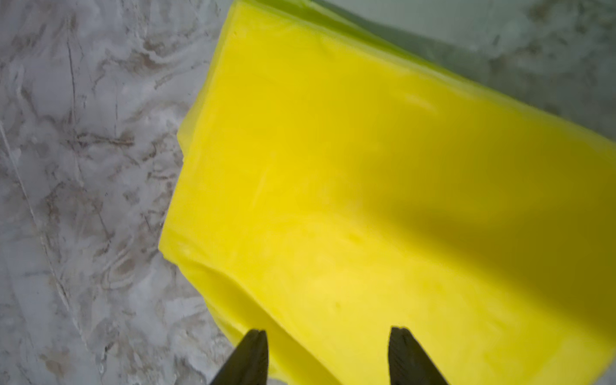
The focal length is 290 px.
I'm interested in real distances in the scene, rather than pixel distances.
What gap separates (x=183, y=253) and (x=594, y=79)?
238mm

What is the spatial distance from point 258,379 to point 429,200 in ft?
0.310

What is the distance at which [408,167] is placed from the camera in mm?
133

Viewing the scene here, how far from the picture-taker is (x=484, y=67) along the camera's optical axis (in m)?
0.128

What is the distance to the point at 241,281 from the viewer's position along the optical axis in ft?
0.609

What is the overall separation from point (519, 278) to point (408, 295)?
48 mm

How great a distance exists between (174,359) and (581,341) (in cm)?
25.6

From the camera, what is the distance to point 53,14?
28.8 cm

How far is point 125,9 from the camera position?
241 millimetres

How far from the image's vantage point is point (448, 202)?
12.7 centimetres

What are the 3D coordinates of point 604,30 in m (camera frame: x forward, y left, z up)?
(0.107, -0.122, 0.062)

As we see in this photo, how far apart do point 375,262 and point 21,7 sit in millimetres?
424

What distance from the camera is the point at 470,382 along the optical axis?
0.436 feet

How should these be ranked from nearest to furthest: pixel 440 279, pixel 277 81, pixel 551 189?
pixel 551 189
pixel 440 279
pixel 277 81

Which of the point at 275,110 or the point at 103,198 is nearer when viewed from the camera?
the point at 275,110

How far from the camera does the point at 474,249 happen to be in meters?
0.125

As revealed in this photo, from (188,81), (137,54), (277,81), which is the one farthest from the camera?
(137,54)

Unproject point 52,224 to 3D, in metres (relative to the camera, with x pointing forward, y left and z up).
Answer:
(0.309, 0.250, -0.028)

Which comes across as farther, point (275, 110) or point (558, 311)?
point (275, 110)

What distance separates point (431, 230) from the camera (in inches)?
5.18

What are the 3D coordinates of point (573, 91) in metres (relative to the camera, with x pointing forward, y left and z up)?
(0.113, -0.114, 0.040)

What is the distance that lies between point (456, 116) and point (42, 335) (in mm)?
430
